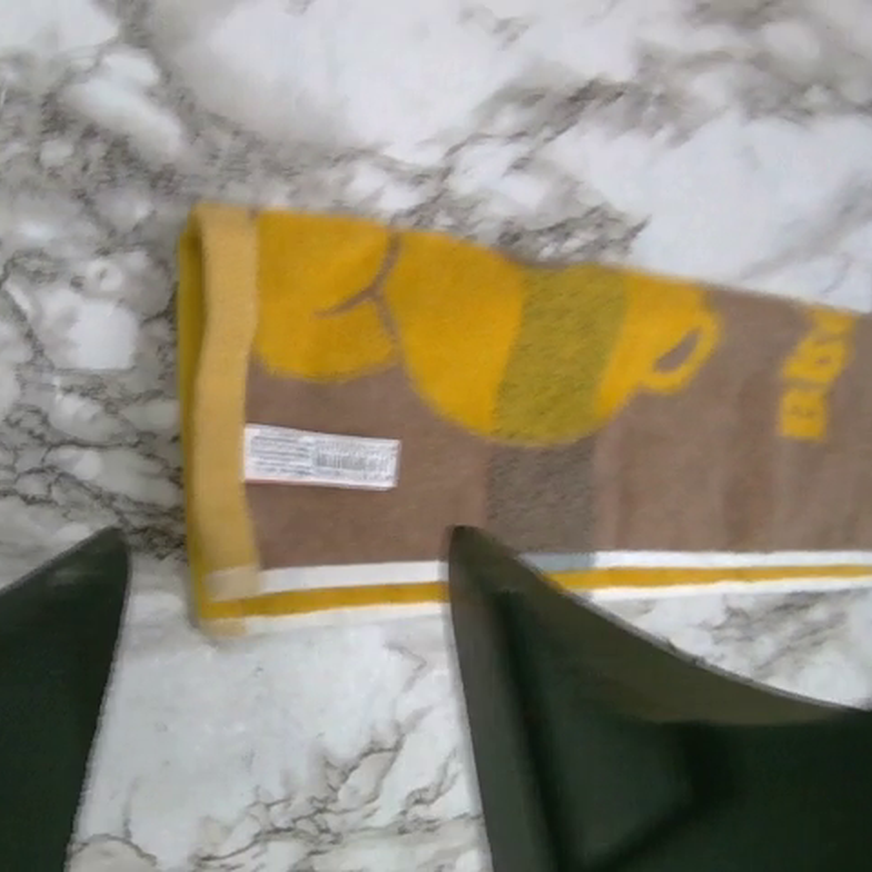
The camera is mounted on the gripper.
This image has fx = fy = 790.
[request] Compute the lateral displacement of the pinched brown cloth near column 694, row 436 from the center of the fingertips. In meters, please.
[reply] right by 0.161 m
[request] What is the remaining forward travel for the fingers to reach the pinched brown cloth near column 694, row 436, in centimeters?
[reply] 12.8 cm
